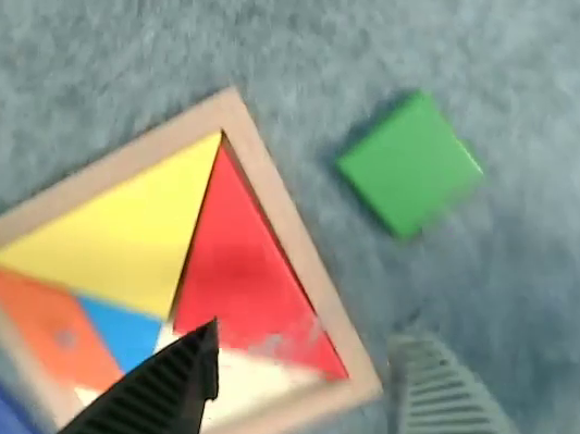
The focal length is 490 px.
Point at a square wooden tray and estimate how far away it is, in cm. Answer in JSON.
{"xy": [283, 223], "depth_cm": 17.1}
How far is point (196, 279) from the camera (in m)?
0.176
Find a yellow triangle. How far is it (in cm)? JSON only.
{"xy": [123, 234], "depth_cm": 17.3}
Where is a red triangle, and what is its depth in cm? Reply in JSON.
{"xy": [243, 272], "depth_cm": 17.5}
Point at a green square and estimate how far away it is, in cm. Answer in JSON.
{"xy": [409, 163], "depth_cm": 16.2}
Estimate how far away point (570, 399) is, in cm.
19.3
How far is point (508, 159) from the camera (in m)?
0.169
